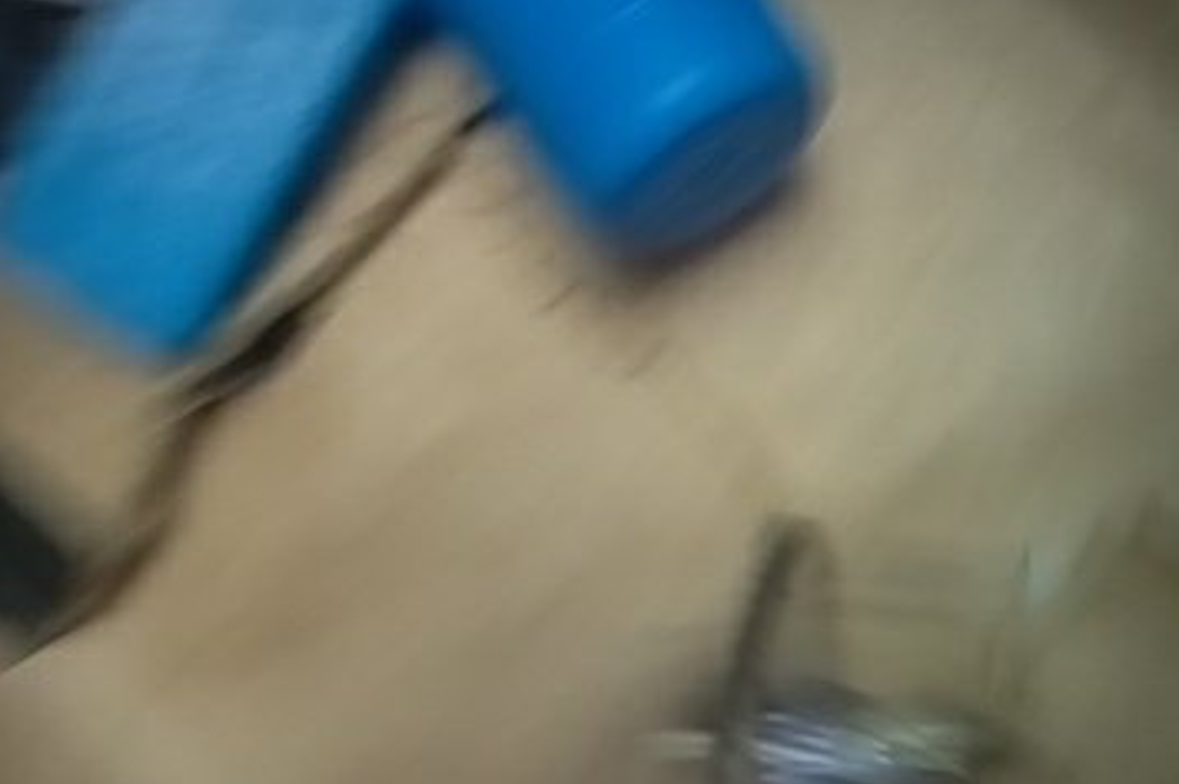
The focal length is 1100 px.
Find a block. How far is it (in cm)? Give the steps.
Location: (174, 94)
Edges: (83, 16), (320, 180)
Apparent size = sqrt((320 - 83)^2 + (180 - 16)^2) = 288 px
True size: about 3.4 cm
Depth = focal length * true size / apparent size = 1100 * 3.4 / 288 = 13.0 cm
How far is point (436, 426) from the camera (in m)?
0.158
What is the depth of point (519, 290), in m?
0.155
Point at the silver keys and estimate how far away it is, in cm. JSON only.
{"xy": [855, 735], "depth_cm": 15.4}
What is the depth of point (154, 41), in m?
0.131
